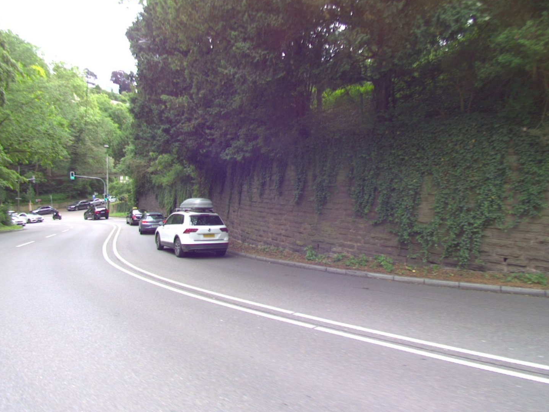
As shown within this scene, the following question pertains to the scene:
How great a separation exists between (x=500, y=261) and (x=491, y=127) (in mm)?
2870

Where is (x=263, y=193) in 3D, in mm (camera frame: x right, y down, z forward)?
(-440, -444, 14519)

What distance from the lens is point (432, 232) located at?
9.35 meters

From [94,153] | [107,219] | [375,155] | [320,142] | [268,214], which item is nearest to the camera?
[375,155]

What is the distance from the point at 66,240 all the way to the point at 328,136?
14.9 meters

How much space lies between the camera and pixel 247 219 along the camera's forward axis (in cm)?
1557

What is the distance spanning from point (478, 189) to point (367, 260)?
3.10m

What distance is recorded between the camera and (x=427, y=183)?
31.7 ft

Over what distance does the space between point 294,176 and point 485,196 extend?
19.1ft

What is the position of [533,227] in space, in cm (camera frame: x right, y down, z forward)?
(529, 43, 830)

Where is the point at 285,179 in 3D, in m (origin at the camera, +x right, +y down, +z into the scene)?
(0.36, -0.90, 13.45)

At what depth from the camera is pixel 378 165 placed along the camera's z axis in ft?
34.5

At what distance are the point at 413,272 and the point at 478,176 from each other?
2534 millimetres

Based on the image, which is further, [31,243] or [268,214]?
[31,243]

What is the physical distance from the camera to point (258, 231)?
1451 centimetres

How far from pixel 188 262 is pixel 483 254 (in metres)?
8.00

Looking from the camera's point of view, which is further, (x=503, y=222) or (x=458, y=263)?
(x=458, y=263)

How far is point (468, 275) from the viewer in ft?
28.4

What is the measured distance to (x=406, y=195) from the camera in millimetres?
9969

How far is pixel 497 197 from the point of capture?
8.63 m

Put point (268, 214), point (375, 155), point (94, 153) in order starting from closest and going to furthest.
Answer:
1. point (375, 155)
2. point (268, 214)
3. point (94, 153)

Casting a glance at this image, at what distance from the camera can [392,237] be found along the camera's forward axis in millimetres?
10134
